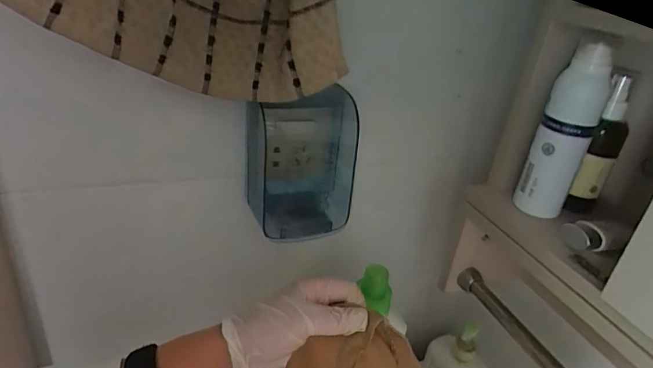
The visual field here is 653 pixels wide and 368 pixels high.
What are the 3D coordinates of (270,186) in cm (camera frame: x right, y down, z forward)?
(-6.4, 0.2, 50.6)

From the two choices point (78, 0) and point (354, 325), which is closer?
point (78, 0)

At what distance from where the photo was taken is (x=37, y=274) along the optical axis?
0.46 metres

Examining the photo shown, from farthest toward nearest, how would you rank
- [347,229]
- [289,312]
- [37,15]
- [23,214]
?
[347,229] → [23,214] → [289,312] → [37,15]

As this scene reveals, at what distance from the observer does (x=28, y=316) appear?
465mm

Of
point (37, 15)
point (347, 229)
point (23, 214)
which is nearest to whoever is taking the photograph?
point (37, 15)

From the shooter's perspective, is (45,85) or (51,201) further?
(51,201)

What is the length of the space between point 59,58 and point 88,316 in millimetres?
300

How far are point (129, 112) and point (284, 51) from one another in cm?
14.7

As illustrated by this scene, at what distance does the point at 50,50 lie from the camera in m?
0.33

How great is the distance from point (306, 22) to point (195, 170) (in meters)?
0.20

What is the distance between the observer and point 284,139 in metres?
0.46

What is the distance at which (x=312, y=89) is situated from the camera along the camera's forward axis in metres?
0.37

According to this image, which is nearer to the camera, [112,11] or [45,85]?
[112,11]

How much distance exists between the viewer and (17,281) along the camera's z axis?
45.3 cm

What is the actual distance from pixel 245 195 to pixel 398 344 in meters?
0.25

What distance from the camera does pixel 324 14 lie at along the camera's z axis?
0.33 m

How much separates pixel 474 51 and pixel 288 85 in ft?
0.91

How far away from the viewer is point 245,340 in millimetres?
330

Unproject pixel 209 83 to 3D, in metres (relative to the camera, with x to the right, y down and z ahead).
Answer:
(-0.100, -0.086, 0.378)

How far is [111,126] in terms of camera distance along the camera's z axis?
1.300 feet

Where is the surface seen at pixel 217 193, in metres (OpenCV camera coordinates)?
(-0.121, 0.011, 0.490)

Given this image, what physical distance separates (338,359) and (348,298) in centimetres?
5.1
